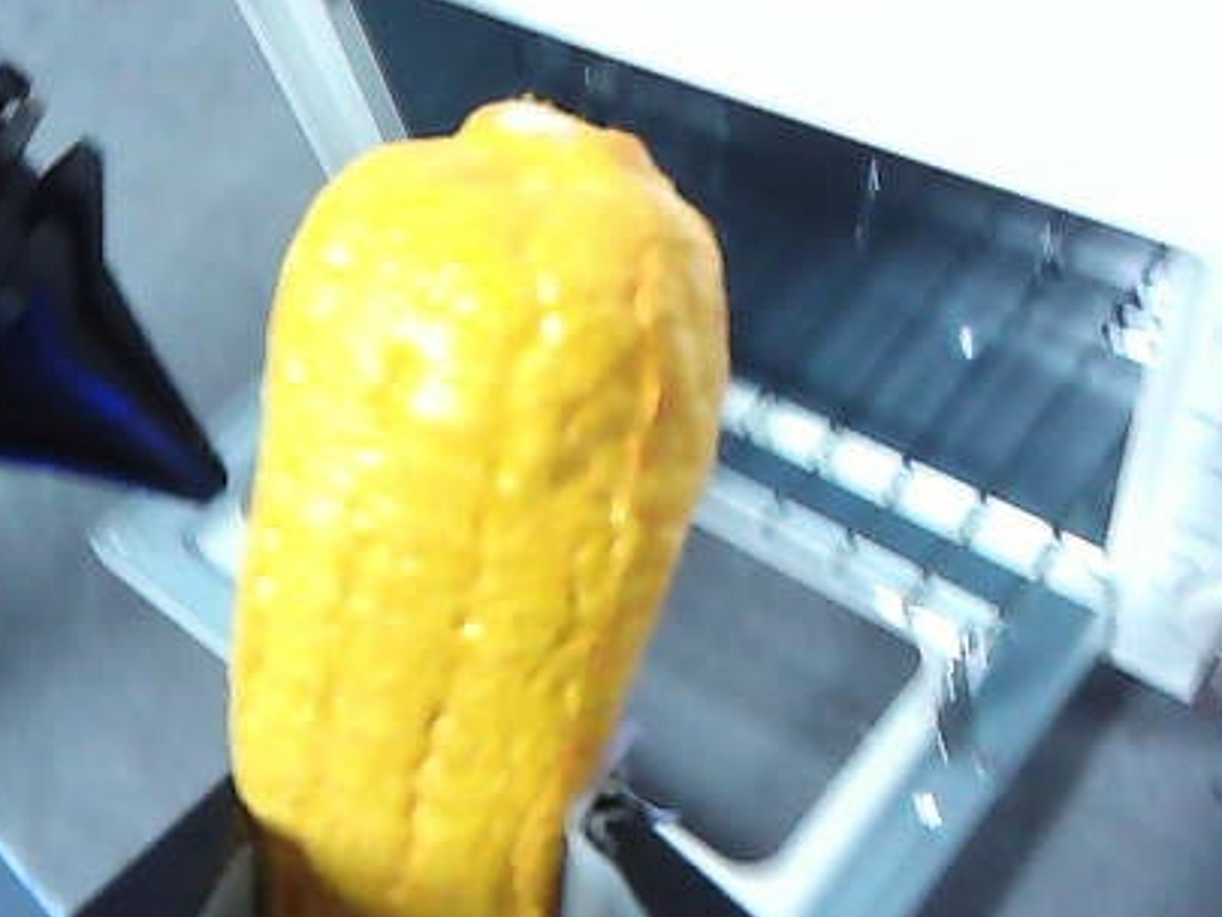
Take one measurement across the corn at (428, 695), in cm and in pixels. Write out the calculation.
Actual size ≈ 3.3 cm
Endpoints: (229, 671), (616, 718)
Apparent size = √((616 - 229)² + (718 - 671)²) = 390 px
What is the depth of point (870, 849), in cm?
41.4
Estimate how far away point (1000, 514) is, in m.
0.384
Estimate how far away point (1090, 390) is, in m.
0.457
